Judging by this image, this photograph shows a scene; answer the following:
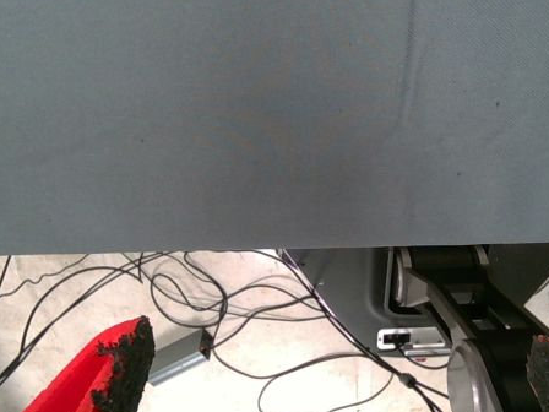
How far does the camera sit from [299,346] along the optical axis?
1437 mm

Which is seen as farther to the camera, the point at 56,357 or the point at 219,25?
the point at 56,357

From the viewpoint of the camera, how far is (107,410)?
73mm

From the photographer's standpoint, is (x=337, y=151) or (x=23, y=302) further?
(x=23, y=302)

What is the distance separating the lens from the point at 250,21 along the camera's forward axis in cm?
20.8

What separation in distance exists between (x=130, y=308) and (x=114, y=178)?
3.827ft

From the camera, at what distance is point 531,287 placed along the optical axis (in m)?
0.935

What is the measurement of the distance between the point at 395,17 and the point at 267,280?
116.1 centimetres

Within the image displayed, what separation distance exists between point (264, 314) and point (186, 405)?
472 mm

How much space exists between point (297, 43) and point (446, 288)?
656mm

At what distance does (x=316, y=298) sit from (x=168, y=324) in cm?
60.3

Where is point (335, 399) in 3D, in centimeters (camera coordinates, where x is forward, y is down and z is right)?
(153.9, 63.9, 20.1)

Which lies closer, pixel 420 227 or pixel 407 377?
pixel 420 227

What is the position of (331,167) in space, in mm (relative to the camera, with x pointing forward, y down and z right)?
(238, -19, 29)

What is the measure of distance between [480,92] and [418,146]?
3.7cm

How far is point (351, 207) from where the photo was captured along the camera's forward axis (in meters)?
0.247

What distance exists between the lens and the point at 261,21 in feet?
0.681

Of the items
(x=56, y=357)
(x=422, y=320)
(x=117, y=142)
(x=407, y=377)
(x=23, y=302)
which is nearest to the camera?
(x=117, y=142)

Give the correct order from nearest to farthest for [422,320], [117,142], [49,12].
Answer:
1. [49,12]
2. [117,142]
3. [422,320]

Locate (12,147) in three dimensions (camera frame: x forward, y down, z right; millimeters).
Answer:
(235, -28, -125)

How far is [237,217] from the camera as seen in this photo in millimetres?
251

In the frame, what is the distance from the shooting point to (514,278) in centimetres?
91.2

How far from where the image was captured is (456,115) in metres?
0.225
